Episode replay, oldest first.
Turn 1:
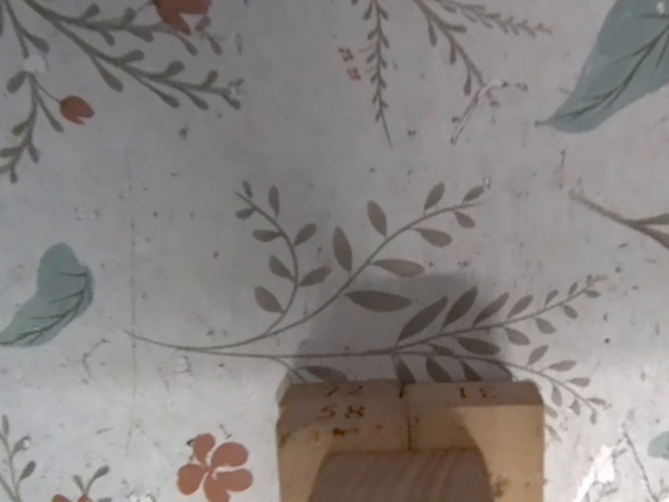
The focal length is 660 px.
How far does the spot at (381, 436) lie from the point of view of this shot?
0.118 metres
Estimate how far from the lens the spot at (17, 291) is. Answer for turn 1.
0.156 metres
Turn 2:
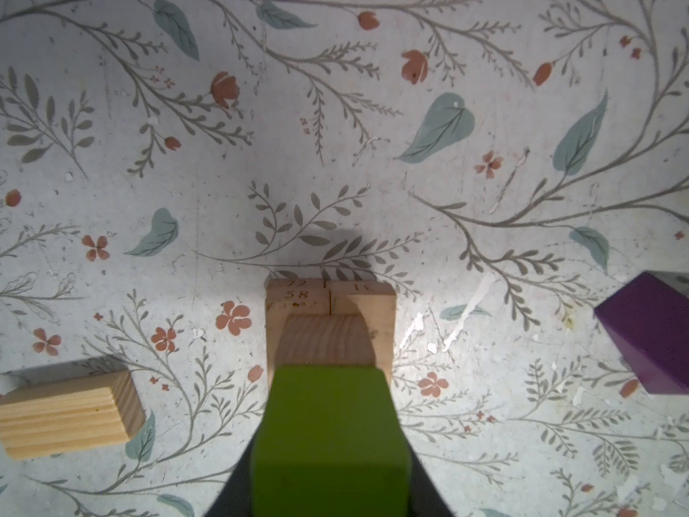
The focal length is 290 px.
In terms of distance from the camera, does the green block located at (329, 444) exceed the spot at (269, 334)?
No
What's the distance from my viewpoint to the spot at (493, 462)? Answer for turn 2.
0.165 metres
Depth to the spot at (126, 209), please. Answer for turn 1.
0.151 metres
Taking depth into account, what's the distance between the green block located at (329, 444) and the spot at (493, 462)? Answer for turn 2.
0.153 metres
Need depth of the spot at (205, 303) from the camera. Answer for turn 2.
0.135 metres
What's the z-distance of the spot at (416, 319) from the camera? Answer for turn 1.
0.145 metres
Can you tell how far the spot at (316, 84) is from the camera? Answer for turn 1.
0.143 metres
